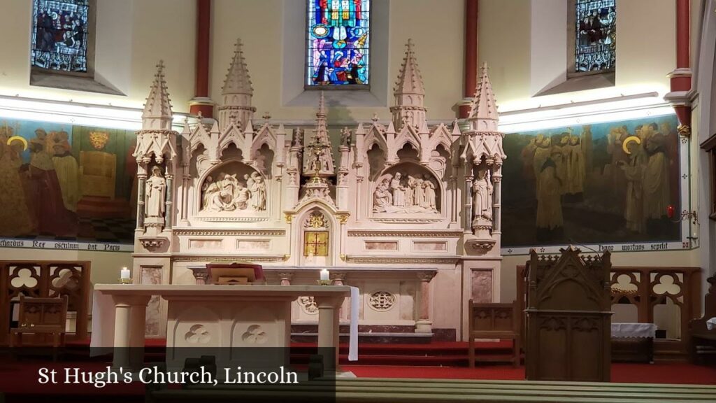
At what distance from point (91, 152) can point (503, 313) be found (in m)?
8.24

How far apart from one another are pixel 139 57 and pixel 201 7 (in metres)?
1.51

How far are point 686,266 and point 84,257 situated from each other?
10.0 m

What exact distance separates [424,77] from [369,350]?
6.47 m

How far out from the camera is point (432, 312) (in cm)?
1605

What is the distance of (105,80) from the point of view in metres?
18.8

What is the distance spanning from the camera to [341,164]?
54.2ft

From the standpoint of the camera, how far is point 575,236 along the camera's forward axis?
1759 cm

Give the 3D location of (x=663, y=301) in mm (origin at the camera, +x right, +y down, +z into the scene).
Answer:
(4566, 1491, 15398)

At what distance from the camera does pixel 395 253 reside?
1639 cm

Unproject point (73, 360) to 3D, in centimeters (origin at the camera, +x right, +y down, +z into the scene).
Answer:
(-400, 223, 1445)

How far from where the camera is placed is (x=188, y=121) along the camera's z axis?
1872 cm

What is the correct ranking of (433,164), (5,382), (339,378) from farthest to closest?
(433,164) → (5,382) → (339,378)

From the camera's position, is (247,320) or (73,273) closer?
(247,320)

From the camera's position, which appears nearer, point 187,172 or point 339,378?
point 339,378

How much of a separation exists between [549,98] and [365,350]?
6352 mm

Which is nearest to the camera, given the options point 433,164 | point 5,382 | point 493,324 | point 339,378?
point 339,378

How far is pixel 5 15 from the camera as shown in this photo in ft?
59.1

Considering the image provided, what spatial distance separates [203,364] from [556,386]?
3.00 metres

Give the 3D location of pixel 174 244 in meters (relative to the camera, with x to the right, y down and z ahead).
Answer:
(-2.98, 0.70, 16.72)

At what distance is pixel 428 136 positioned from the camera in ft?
54.6

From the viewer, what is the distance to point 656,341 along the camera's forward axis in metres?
15.1
